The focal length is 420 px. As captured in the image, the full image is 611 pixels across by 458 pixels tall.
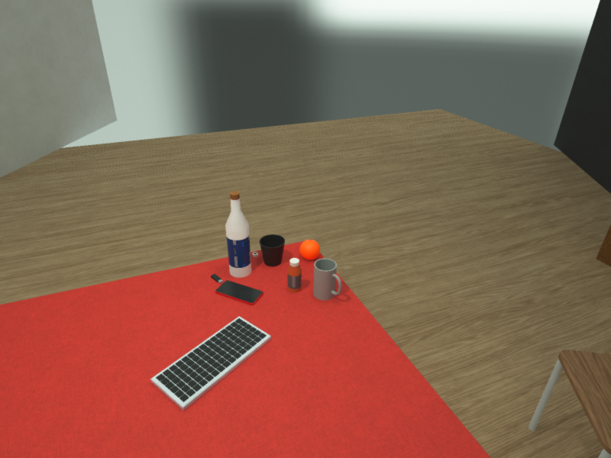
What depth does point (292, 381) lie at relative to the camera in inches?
41.42

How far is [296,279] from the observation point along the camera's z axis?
133.7 cm

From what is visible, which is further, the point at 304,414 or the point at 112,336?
the point at 112,336

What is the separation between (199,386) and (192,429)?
0.104 m

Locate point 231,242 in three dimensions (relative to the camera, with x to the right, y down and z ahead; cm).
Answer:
(-24.2, 4.4, 136.3)

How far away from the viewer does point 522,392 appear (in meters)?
2.011

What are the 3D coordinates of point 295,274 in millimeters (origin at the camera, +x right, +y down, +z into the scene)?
(-33, 145, 1325)

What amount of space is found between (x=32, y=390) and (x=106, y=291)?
389mm

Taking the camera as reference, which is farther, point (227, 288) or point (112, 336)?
point (227, 288)

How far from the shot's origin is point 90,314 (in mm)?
1259

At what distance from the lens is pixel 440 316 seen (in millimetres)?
2480

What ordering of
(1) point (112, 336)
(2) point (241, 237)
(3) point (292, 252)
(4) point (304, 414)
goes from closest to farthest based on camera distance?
(4) point (304, 414) < (1) point (112, 336) < (2) point (241, 237) < (3) point (292, 252)

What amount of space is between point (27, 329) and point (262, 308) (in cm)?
67.4

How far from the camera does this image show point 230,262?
1414 mm

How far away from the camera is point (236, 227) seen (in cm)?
133.7

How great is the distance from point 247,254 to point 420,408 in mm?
711

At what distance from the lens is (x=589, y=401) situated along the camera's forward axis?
56.21 inches

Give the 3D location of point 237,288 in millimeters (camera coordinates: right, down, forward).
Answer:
(-224, 194, 1366)

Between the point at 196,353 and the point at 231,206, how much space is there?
18.21 inches

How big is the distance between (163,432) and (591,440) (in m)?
1.841

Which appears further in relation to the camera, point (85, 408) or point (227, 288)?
point (227, 288)

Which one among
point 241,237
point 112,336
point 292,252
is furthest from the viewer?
point 292,252

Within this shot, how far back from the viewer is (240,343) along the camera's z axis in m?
1.141
